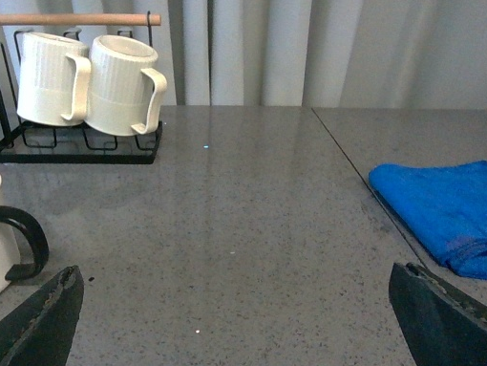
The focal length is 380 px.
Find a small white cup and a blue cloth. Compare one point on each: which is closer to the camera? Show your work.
Small white cup: pixel (54, 68), depth ≈ 43.2 cm
Blue cloth: pixel (449, 204), depth ≈ 39.2 cm
Depths: 39.2 < 43.2
Closer to the camera: blue cloth
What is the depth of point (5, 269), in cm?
30.0
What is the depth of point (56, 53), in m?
0.427
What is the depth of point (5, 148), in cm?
54.8
